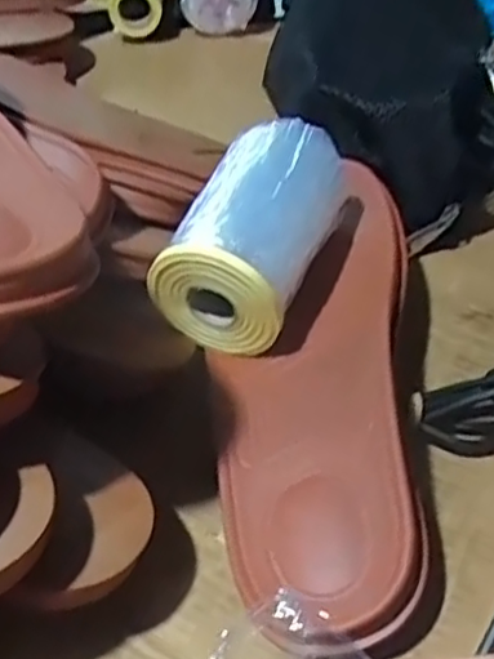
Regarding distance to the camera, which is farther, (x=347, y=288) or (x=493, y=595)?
(x=347, y=288)

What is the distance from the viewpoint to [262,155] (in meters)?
0.415

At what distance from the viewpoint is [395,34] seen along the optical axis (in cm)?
48.3

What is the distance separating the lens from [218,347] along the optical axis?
418 mm

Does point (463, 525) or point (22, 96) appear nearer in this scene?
point (463, 525)

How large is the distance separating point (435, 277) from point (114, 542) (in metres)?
0.259

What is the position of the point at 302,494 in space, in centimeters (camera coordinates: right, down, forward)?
(2.4, 7.1, 34.7)

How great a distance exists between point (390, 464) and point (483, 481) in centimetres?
7.2

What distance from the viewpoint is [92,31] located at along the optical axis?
2.368ft

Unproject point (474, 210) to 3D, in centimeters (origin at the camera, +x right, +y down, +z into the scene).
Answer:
(13.1, -6.6, 50.6)

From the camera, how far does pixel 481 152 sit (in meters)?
0.491

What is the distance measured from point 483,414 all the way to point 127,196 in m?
0.222

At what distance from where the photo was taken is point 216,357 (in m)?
0.417

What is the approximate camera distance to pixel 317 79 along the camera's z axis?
19.14 inches

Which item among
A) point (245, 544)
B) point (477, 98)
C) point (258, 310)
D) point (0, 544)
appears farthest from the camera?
point (477, 98)

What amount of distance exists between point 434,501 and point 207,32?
0.487 m

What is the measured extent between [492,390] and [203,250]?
0.149 m

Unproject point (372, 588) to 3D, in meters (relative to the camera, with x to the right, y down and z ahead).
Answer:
(0.048, 0.100, 0.307)

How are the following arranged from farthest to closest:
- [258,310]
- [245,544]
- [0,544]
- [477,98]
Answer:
1. [477,98]
2. [258,310]
3. [245,544]
4. [0,544]

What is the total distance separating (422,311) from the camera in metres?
0.464

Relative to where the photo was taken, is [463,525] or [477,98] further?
[477,98]

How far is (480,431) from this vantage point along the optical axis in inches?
15.79
